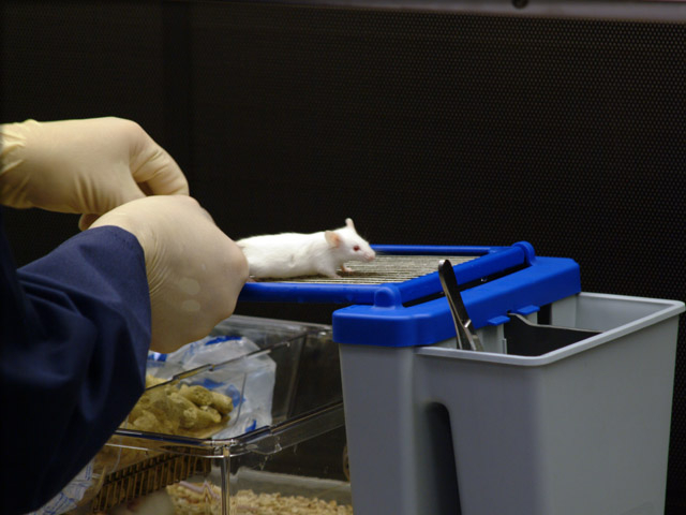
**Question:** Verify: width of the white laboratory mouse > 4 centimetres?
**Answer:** Nope

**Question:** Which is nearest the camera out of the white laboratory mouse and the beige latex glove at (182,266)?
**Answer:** The beige latex glove

